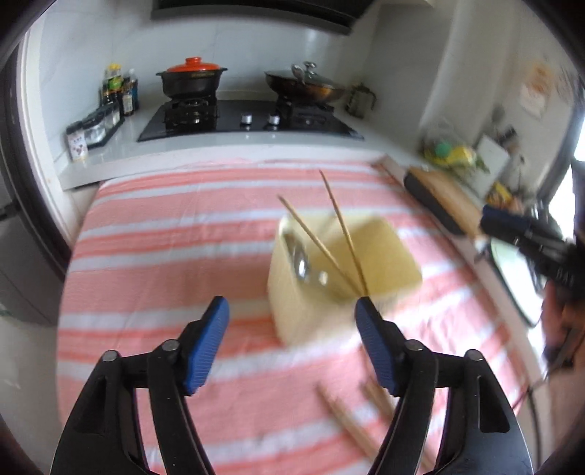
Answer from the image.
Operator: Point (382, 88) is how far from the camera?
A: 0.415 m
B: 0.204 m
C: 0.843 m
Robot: C
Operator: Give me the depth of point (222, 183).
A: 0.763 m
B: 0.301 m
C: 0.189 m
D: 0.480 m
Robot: D
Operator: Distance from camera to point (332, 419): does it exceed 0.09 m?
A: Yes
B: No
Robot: A
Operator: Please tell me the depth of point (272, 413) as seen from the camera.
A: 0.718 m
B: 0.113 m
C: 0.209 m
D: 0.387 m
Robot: C
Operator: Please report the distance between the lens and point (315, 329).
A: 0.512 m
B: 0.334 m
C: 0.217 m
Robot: C
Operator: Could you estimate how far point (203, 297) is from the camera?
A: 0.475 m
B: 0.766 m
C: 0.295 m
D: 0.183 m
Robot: C
